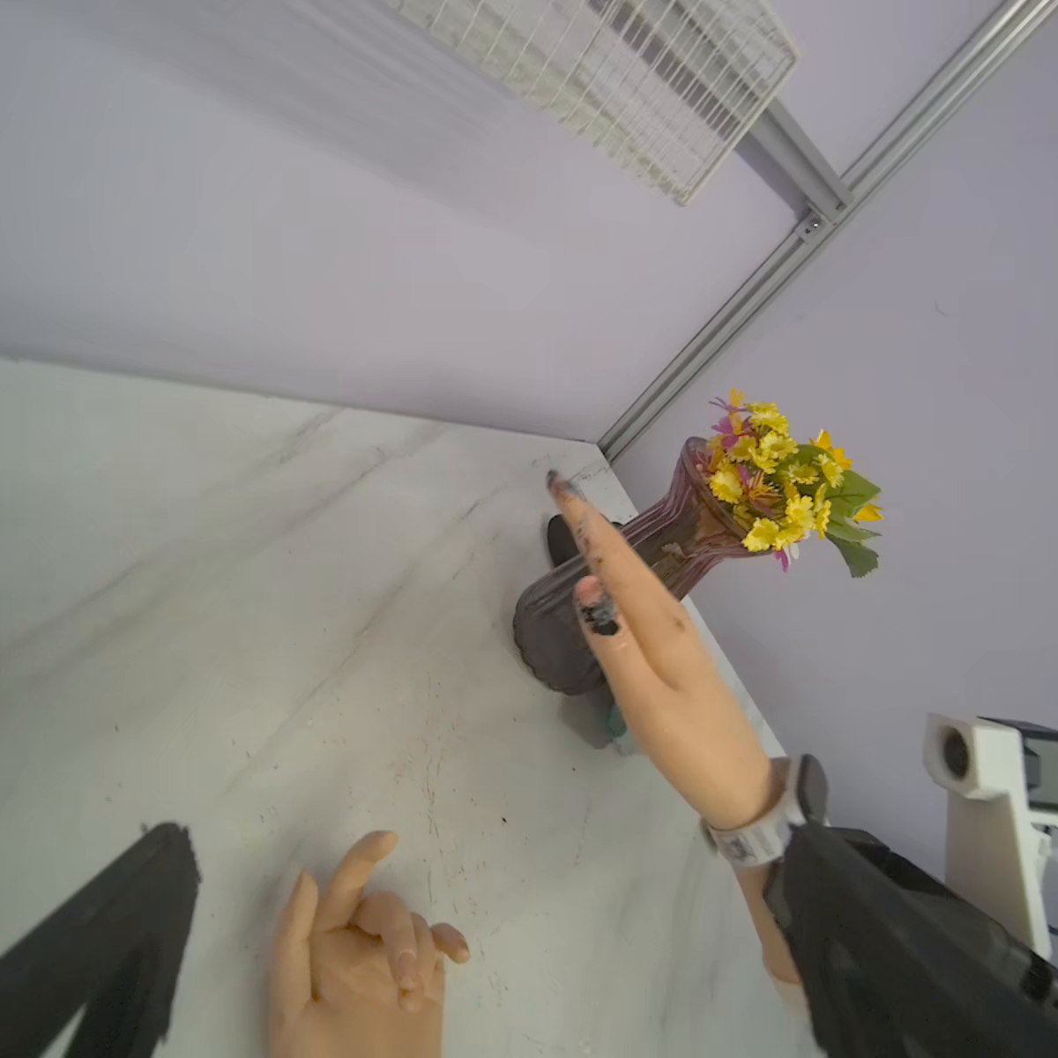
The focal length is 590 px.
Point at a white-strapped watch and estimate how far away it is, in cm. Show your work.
Location: (757, 843)
Opposite edges: (725, 859), (822, 769)
Size in the image = sqrt((822 - 725)**2 + (859 - 769)**2) = 132 px
Real size ~ 6.2 cm
Depth = focal length * real size / size in the image = 590 * 6.2 / 132 = 27.7 cm
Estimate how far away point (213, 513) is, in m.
0.424
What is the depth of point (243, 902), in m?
0.301
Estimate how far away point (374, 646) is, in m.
0.437
